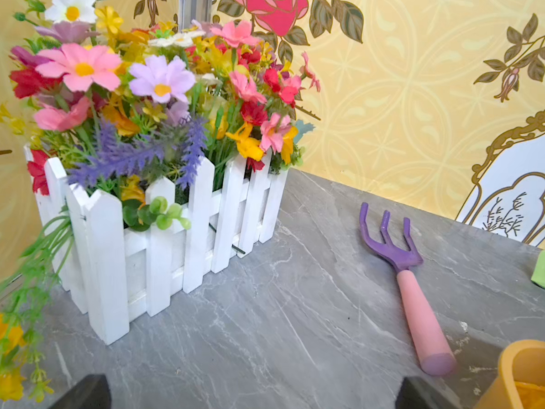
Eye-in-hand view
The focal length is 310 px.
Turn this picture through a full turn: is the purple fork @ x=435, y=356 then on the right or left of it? Right
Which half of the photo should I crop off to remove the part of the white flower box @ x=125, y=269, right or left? Left
